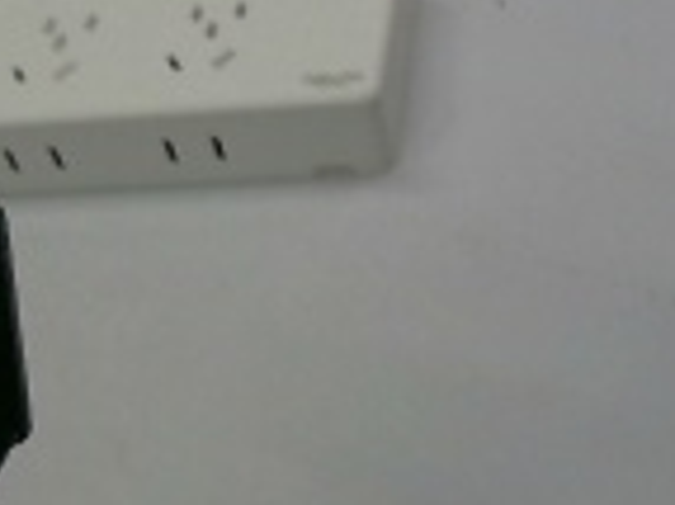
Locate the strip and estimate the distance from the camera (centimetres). x=44, y=58, 27.9 centimeters
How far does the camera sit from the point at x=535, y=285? 21.9 centimeters
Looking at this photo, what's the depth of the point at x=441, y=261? 23.0 centimeters
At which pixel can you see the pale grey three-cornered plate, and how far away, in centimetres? Not in the image
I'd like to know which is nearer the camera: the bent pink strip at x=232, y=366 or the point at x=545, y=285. Can't see any bent pink strip
